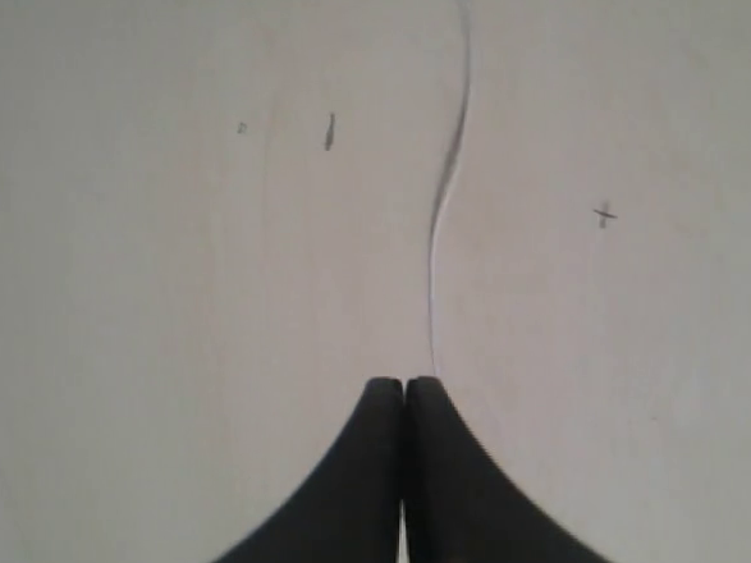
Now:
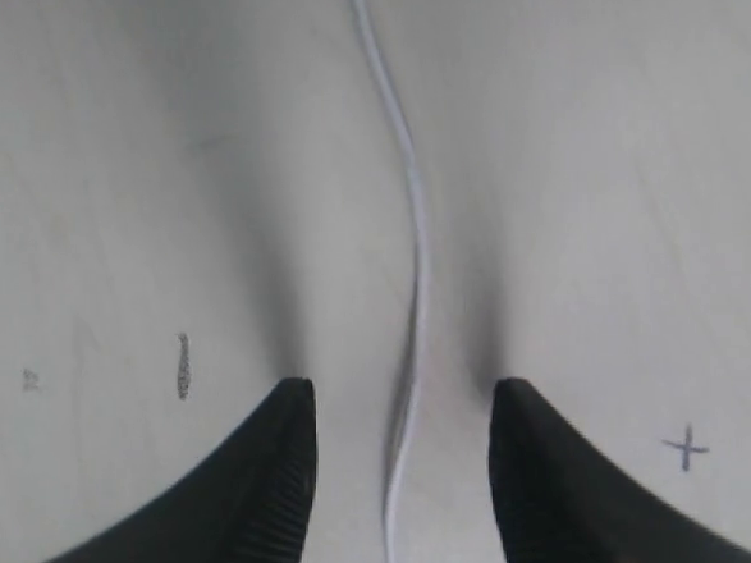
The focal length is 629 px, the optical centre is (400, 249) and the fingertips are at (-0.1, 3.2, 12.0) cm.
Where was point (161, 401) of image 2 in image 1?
[315, 150]
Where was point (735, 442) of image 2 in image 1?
[633, 214]
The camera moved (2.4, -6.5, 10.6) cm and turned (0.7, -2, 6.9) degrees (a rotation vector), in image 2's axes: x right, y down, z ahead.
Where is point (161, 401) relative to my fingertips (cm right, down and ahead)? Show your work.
In image 1: (315, 150)
Lens distortion: small
Without the rotation = (315, 150) rotated by (-0.7, 2, -6.9) degrees = (327, 168)
Parallax in y = 168 − 401 = -233 px
Pixels from centre = 168 − 249 = -81 px
Depth = (focal length × move down − pixels from centre × move ahead) ÷ parallax = (629 × (-6.5) − (-81) × 10.6) ÷ (-233) = (-4088.5 − (-858.6)) ÷ (-233) = -3229.9 ÷ (-233) = 13.9 cm
Right of the camera = (x − centre x) × depth ÷ focal length = (161 − 400) × 13.9 ÷ 629 = -5.3 cm
Down from the camera = (y − centre y) × depth ÷ focal length = (401 − 249) × 13.9 ÷ 629 = 3.4 cm
From the fingertips = (right, down, depth) − fingertips = (-5.3, 3.4, 13.9) − (-0.1, 3.2, 12.0) = (-5.2, 0.2, 1.9) cm
If I closed now, would that point be between the fingertips? no
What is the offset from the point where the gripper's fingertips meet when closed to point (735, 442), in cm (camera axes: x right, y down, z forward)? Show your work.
In image 1: (633, 214)
Lens distortion: small
Without the rotation = (633, 214) rotated by (-0.7, 2, -6.9) degrees = (652, 192)
Parallax in y = 192 − 442 = -250 px
Pixels from centre = 192 − 249 = -57 px
Depth = (focal length × move down − pixels from centre × move ahead) ÷ parallax = (629 × (-6.5) − (-57) × 10.6) ÷ (-250) = (-4088.5 − (-604.2)) ÷ (-250) = -3484.3 ÷ (-250) = 13.9 cm
Right of the camera ≈ 7.2 cm
Down from the camera ≈ 4.2 cm
From the fingertips = (right, down, depth) − fingertips = (7.2, 4.2, 13.9) − (-0.1, 3.2, 12.0) = (7.3, 1.0, 1.9) cm
If I closed now, would that point be between the fingertips? no
